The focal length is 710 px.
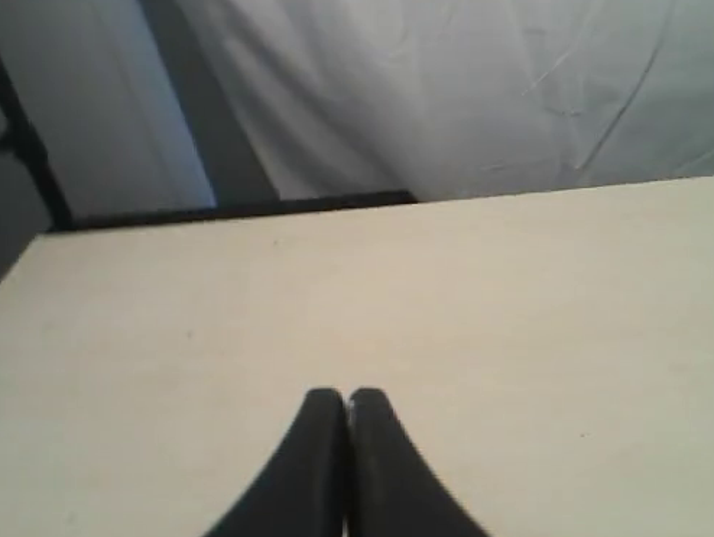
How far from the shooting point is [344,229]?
60.8 centimetres

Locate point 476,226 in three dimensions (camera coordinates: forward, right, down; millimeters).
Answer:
(585, 98, -35)

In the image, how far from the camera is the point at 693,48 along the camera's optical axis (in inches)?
26.03

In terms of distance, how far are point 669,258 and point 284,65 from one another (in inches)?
17.83

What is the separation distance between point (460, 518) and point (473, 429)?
0.36m

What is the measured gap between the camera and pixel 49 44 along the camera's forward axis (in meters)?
0.76

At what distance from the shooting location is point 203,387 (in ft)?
1.59

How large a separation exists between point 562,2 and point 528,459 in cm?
43.5

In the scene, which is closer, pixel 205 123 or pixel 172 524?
pixel 172 524

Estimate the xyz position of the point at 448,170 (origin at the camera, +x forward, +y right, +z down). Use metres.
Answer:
(0.787, 0.102, -0.109)

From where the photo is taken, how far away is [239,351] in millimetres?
507

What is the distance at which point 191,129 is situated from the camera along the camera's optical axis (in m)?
0.90

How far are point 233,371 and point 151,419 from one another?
2.42 inches

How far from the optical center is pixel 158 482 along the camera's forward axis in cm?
42.7

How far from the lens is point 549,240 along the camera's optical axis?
0.56m

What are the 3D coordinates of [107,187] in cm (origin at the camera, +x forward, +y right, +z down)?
(87.3, -30.8, -10.0)

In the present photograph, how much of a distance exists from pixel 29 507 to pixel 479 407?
274mm

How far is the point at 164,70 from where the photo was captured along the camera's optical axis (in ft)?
2.73

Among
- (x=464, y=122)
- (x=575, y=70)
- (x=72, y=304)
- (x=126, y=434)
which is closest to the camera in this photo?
(x=126, y=434)

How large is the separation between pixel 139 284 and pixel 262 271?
104mm

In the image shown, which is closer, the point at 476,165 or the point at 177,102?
the point at 476,165

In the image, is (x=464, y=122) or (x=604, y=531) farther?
(x=464, y=122)

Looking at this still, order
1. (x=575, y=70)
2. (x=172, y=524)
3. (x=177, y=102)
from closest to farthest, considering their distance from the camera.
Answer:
(x=172, y=524) < (x=575, y=70) < (x=177, y=102)
